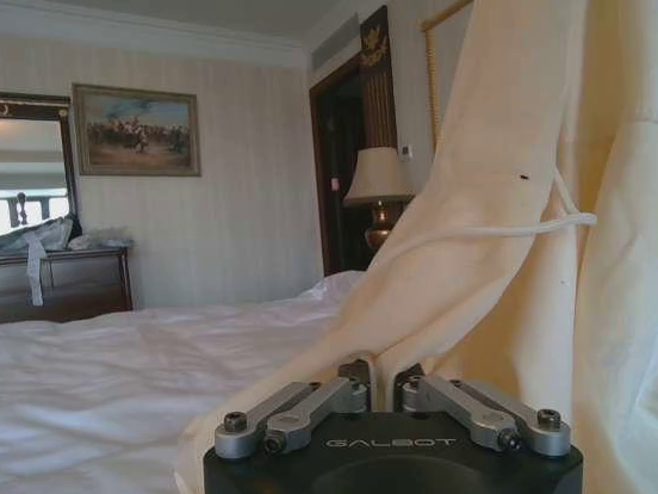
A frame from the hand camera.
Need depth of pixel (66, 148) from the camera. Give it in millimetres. Its depth is about 3209 mm.
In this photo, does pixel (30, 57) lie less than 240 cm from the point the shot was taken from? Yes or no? no
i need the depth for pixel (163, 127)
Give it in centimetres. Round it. Estimated at 353 cm.
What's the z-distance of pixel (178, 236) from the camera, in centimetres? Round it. Pixel (178, 236) sits about 355 cm away.
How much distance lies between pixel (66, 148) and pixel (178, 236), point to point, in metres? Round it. About 0.92 m apart.
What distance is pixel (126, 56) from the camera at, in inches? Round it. Roughly 135 in.
